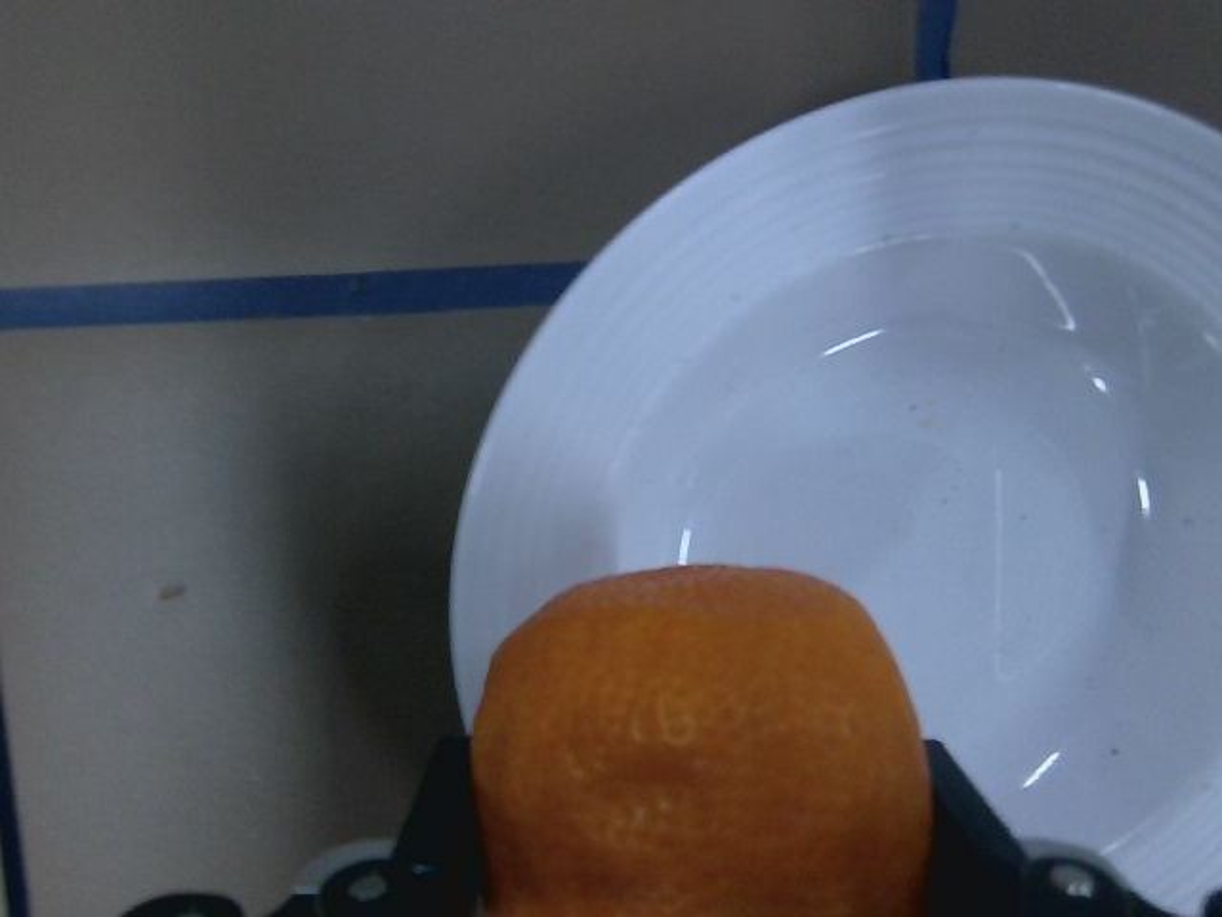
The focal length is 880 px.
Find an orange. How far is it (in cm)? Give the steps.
Position in the image: (697, 746)
Edge pixels: (472, 741), (921, 741)
Apparent span = 921 - 472 = 449 px
Physical span ≈ 6.8 cm
Depth = focal length × physical span / apparent span = 880 × 6.8 / 449 = 13.3 cm
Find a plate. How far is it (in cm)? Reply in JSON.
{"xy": [902, 358], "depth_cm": 20.3}
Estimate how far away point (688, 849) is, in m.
0.12
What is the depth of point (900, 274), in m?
0.19
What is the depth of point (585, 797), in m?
0.12
